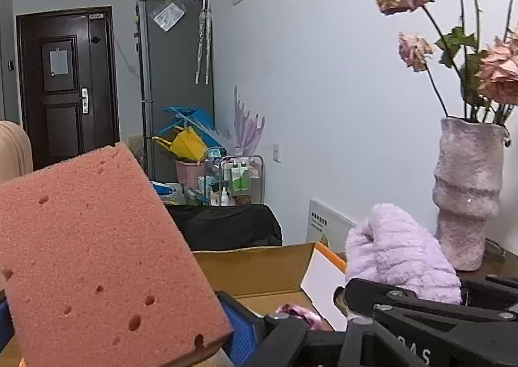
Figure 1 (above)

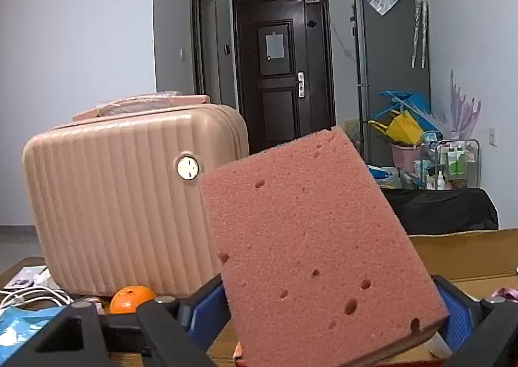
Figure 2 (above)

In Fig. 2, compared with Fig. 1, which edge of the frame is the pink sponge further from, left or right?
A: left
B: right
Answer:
A
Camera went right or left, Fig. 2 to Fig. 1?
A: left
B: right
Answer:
B
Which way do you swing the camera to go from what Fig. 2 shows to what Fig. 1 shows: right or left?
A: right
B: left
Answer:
A
